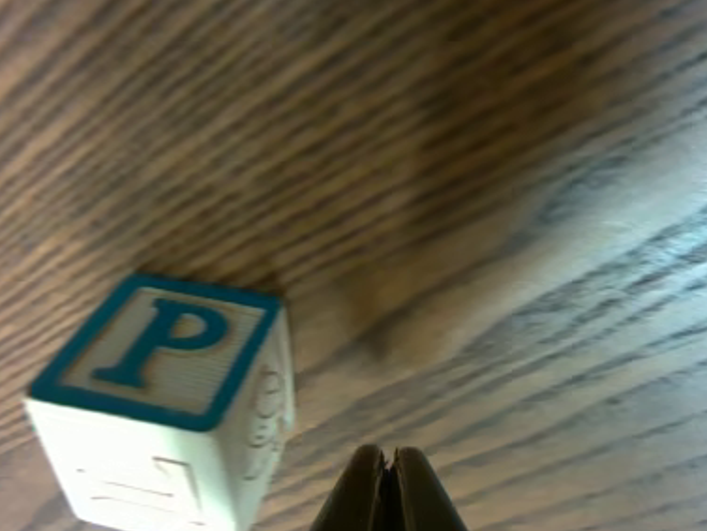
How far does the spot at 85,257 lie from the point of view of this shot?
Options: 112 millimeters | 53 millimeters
112 millimeters
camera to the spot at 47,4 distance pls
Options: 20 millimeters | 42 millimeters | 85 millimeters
85 millimeters
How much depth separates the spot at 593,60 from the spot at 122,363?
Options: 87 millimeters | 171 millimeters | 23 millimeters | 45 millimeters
23 millimeters
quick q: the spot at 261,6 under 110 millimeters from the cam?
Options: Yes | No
Yes
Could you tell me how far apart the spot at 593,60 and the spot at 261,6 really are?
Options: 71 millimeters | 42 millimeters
42 millimeters
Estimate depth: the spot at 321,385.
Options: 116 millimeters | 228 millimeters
116 millimeters
